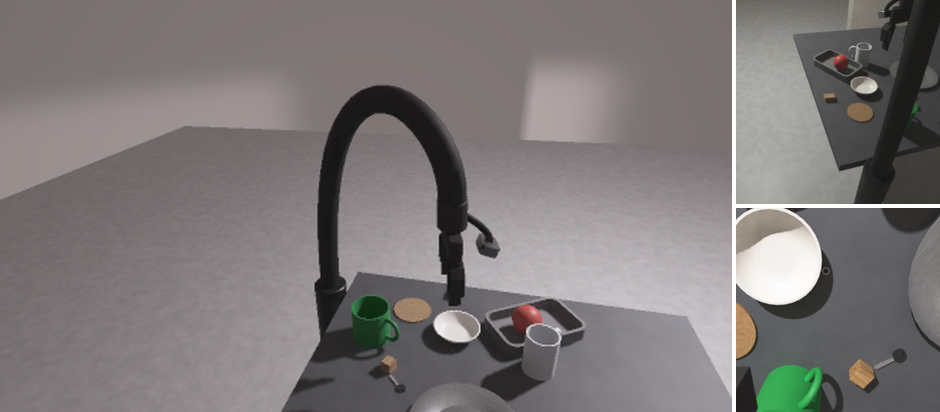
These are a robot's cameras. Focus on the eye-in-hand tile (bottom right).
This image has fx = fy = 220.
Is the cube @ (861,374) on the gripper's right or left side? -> Right
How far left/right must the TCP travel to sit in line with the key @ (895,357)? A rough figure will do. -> Right 7 centimeters
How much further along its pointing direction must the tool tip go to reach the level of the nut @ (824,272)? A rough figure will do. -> 19 centimeters
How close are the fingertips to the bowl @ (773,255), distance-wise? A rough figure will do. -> 22 centimeters
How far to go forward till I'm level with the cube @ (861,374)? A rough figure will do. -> 17 centimeters
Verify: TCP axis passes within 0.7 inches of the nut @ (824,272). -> No
